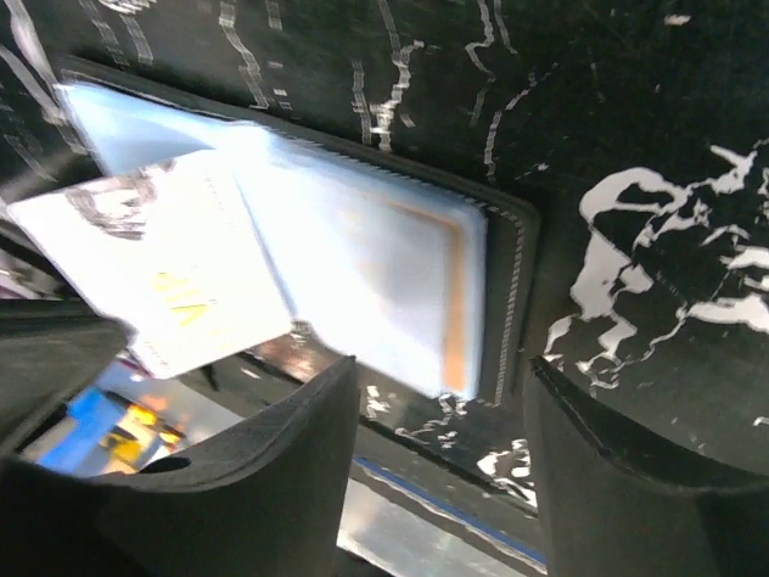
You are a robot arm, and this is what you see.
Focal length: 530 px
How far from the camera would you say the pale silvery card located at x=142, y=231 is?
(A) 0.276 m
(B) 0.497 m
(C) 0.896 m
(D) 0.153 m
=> D
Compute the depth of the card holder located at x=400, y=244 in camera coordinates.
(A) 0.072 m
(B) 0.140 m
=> B
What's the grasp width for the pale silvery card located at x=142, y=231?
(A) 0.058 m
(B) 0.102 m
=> A
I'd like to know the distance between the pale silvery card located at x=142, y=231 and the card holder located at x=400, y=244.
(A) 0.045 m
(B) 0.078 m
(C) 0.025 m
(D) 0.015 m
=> B
